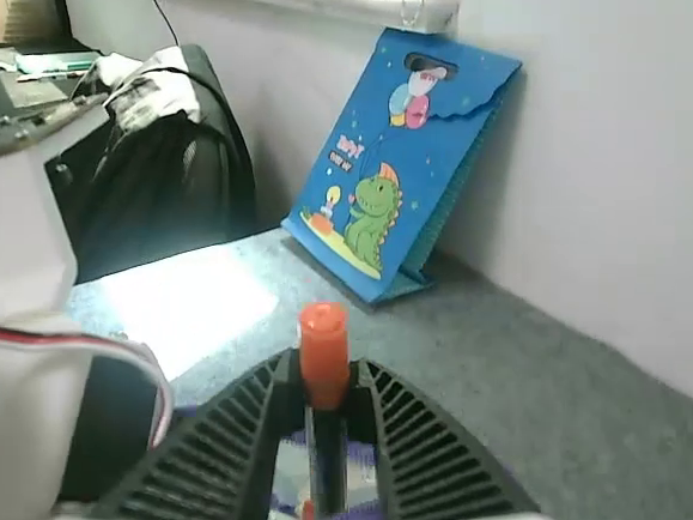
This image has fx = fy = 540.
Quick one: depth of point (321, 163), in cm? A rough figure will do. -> Around 64 centimeters
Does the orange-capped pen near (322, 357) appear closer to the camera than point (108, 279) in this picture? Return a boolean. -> True
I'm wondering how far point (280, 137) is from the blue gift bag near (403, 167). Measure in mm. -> Around 388 millimeters
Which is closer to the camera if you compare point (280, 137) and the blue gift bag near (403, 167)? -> The blue gift bag near (403, 167)
